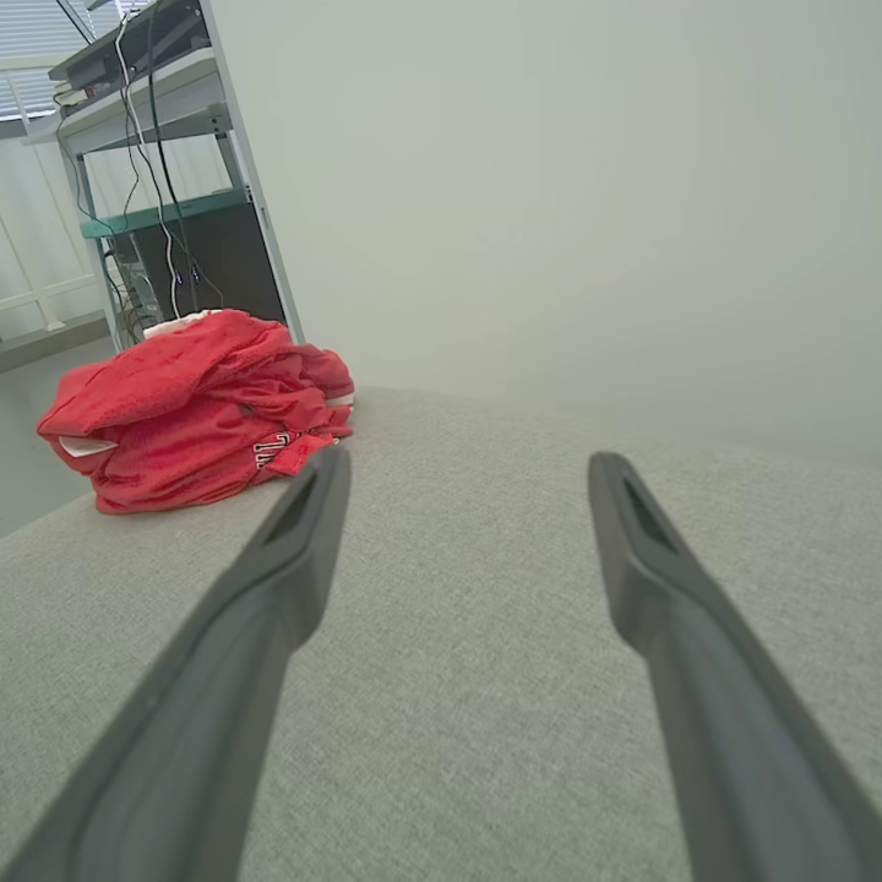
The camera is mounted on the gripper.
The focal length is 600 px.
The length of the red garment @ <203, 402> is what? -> 8.0 inches
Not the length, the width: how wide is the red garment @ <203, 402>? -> 4.3 inches
